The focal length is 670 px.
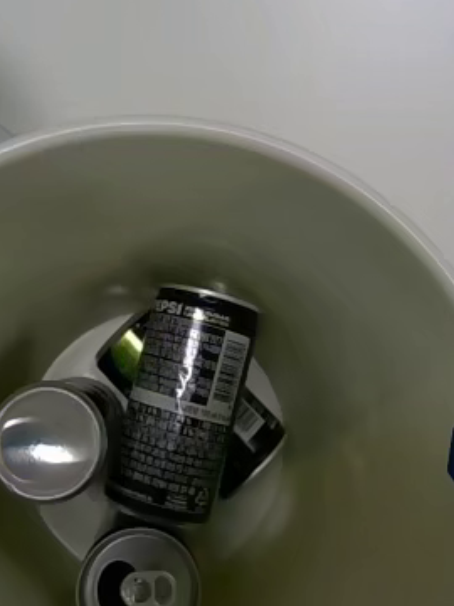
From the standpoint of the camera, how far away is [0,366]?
31.5cm

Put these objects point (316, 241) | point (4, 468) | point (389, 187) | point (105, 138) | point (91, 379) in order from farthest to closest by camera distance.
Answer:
point (389, 187), point (91, 379), point (4, 468), point (316, 241), point (105, 138)

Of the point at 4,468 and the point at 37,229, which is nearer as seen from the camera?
the point at 37,229

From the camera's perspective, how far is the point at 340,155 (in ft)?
1.45

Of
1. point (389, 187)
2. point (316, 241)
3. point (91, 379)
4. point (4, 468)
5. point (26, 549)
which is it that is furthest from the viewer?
point (389, 187)

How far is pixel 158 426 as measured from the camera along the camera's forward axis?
29.8 cm

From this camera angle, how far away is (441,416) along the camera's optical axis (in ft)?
0.73

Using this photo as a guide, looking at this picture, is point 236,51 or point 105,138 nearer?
point 105,138

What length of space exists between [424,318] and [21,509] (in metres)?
0.24

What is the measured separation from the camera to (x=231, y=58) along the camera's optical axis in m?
0.44

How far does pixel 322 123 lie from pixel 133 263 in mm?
197

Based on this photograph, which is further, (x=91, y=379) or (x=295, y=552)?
(x=91, y=379)

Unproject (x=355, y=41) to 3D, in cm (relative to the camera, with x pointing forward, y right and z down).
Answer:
(45.5, 9.0, -18.3)

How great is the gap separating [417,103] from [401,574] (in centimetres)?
32.5

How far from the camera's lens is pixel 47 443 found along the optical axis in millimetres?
289

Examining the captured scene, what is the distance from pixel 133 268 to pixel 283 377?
0.11m

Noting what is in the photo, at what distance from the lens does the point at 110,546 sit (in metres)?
0.29

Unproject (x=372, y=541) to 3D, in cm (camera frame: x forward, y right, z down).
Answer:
(26.3, 5.6, 9.1)

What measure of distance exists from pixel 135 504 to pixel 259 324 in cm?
11.2

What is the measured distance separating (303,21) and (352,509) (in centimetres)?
32.9

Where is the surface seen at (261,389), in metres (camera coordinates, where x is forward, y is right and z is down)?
(0.385, 0.019, 0.049)

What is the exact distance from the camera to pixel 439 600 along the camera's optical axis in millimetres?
210

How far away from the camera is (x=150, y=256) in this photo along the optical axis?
11.96 inches
